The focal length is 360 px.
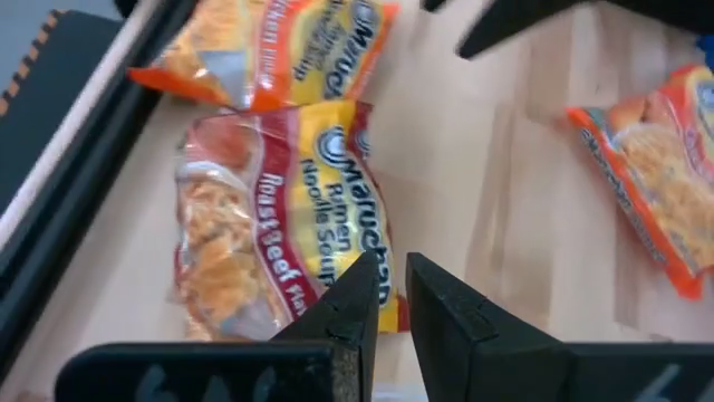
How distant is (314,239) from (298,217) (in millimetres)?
13

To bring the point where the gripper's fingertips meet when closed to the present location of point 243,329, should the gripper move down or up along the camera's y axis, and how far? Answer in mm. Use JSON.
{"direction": "down", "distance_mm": 39}

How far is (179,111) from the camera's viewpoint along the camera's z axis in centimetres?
22.5

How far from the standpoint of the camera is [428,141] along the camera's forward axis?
24.9 centimetres

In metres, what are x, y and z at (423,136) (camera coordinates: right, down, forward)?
(0.044, -0.046, 0.249)

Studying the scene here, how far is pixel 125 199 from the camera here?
8.04 inches

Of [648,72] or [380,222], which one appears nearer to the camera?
[380,222]

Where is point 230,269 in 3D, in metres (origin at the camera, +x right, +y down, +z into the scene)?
(-0.061, 0.031, 0.169)

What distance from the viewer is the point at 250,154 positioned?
0.18 meters

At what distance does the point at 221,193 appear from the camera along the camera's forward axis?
178 millimetres

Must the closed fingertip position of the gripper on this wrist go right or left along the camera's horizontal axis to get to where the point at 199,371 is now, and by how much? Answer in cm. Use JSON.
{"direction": "left", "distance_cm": 2.6}

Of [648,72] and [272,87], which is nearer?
[272,87]

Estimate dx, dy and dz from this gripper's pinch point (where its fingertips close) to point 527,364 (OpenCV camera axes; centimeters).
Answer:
(1.0, 0.0, -6.6)

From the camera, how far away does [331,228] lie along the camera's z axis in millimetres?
178

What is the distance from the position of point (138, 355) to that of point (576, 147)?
301 millimetres

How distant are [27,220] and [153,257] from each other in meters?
0.06

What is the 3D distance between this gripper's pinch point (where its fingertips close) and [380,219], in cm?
7.8

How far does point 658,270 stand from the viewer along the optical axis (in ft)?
0.82

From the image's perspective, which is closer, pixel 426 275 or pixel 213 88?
pixel 426 275

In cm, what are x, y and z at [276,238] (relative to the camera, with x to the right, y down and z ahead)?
(-4.0, 1.6, 17.3)

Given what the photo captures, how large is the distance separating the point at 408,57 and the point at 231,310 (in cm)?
20.9

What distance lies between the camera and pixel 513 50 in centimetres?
28.5

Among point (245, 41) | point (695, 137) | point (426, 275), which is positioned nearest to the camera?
point (426, 275)

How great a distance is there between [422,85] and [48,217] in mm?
237

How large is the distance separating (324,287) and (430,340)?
3.84 inches

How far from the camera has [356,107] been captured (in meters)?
0.20

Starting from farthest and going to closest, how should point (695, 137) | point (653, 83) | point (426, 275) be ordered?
1. point (653, 83)
2. point (695, 137)
3. point (426, 275)
